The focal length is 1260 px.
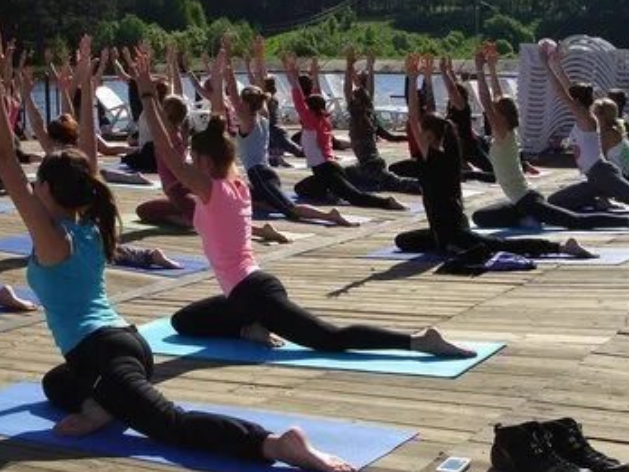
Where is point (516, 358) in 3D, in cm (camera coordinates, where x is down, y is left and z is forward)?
(54, -89, 560)

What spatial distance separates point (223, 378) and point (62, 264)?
124 cm

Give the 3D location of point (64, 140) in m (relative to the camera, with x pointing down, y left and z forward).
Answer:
(-0.53, 1.39, 6.92)

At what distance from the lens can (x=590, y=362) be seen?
17.8 feet

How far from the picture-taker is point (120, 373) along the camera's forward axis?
443 centimetres

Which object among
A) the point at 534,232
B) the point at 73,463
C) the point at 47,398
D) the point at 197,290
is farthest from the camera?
the point at 534,232

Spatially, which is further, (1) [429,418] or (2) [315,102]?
(2) [315,102]

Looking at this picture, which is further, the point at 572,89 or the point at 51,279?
the point at 572,89

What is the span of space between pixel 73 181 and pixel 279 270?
4.12 meters

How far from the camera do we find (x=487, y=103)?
10201 mm

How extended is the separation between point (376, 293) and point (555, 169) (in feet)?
25.6

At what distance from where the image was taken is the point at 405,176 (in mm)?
13702

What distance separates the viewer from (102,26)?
72.7m

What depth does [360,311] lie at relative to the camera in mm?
7014

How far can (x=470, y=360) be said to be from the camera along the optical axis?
18.3ft

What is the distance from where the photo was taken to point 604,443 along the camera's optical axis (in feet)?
14.1

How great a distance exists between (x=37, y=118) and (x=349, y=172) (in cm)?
578

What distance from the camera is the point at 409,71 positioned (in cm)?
1061

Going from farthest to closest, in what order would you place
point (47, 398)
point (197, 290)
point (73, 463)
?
point (197, 290), point (47, 398), point (73, 463)

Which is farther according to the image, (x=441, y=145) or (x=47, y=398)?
(x=441, y=145)

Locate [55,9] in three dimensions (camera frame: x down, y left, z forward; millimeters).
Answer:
(-12587, 14436, 69465)

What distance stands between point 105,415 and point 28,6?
217ft

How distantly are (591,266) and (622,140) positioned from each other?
357cm
